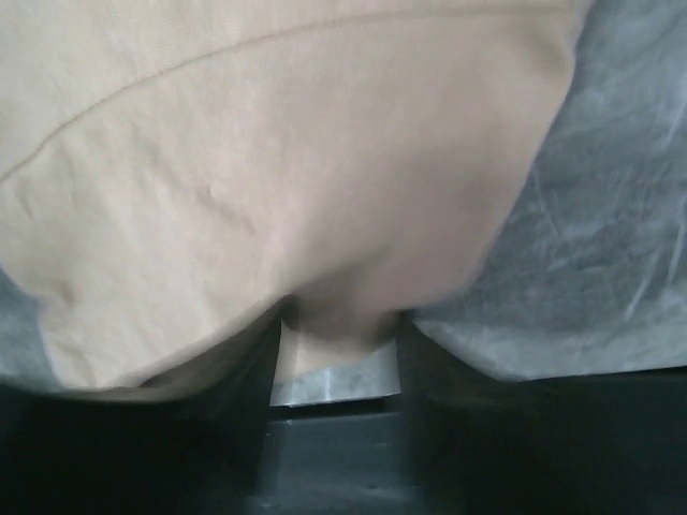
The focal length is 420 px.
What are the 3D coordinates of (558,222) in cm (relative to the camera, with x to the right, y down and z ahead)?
(6.1, -1.0, 12.4)

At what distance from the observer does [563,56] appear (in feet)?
0.335

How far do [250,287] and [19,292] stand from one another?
12.1 cm

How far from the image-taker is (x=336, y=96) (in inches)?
4.64

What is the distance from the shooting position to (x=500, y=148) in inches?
4.53

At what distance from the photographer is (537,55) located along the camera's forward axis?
0.338 ft

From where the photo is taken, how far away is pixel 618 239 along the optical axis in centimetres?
12.2

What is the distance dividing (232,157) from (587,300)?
0.122m

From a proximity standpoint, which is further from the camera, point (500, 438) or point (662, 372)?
point (662, 372)

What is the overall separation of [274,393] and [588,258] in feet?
0.331

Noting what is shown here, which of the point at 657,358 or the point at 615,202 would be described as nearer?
the point at 615,202

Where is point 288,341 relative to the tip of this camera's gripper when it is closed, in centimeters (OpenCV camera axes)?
(-2.0, 1.6, 2.0)

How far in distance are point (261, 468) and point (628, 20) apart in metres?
0.136

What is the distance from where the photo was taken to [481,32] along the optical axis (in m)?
0.103

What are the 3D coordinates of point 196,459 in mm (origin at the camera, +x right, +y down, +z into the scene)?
(-23, 30, 61)

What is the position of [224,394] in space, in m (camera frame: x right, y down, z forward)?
(-0.022, 0.024, 0.073)

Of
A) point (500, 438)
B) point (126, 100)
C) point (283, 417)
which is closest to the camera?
point (500, 438)

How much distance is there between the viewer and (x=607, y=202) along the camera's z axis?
0.118 meters

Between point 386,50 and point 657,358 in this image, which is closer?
point 386,50

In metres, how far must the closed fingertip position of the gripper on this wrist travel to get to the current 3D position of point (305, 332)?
0.022

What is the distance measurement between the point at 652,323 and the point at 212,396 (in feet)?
0.444

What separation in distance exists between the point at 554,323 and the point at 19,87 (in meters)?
0.194

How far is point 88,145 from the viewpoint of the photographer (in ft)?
0.471

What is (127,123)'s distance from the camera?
5.37 inches

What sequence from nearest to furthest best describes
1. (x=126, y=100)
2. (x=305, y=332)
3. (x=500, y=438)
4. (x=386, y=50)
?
(x=500, y=438), (x=386, y=50), (x=126, y=100), (x=305, y=332)

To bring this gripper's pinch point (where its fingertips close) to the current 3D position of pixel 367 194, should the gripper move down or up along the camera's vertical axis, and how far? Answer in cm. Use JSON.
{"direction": "up", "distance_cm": 3.7}

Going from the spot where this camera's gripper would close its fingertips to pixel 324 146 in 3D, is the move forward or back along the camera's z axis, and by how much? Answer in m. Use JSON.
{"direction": "back", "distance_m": 0.024}
